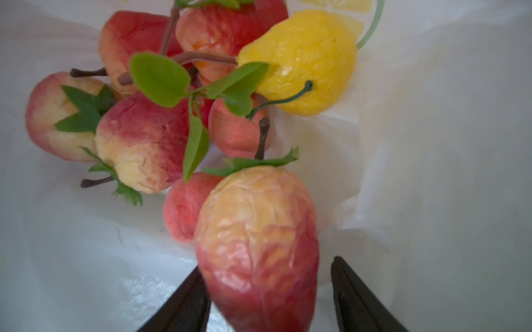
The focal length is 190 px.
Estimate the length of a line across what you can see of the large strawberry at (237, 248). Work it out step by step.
True size ≈ 5.0 cm
Edge pixels: (194, 248), (319, 248)
Size in the image = 319 - 194 = 125 px
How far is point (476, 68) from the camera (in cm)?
13.1
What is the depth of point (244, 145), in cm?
11.4
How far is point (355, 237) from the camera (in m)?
0.12
